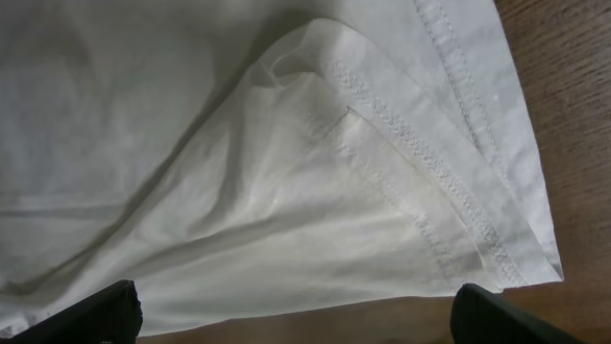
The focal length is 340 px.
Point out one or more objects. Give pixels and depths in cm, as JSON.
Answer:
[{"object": "stitched hem", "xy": [477, 104], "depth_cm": 12.7}]

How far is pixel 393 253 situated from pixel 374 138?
2.98 inches

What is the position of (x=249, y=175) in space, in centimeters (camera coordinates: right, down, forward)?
(-2.8, 0.2, 17.1)

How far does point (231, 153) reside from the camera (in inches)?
6.65

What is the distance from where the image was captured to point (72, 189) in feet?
0.75

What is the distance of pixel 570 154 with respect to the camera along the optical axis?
0.13 m

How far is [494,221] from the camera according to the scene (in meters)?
0.16

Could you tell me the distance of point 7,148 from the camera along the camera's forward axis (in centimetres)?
22.1

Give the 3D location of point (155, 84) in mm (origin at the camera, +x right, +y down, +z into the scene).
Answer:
(-71, -41, 158)

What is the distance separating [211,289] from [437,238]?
0.578 ft

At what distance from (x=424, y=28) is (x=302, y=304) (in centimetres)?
20.0

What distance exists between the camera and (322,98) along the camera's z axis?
0.14 metres

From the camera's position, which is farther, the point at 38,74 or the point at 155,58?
the point at 38,74

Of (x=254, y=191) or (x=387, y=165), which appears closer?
(x=387, y=165)

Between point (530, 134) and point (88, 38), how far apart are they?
19.2cm

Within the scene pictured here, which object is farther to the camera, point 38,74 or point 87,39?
point 38,74

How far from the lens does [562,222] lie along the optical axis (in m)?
0.15

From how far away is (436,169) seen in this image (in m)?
0.15
